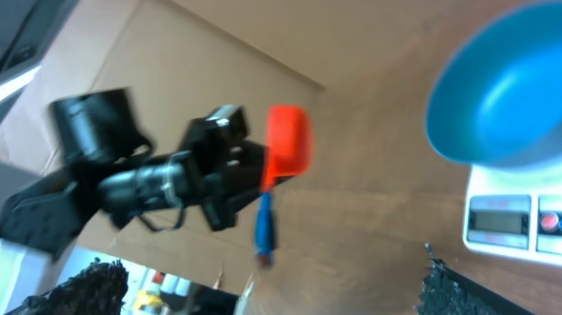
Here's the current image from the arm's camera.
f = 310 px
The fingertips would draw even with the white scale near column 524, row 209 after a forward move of 19 centimeters.
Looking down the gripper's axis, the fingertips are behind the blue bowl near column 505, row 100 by 28 centimeters.
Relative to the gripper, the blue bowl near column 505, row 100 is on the right.
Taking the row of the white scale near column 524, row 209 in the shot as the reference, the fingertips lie below it.
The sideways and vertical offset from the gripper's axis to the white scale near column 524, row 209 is 25 centimeters to the right and 10 centimeters down.
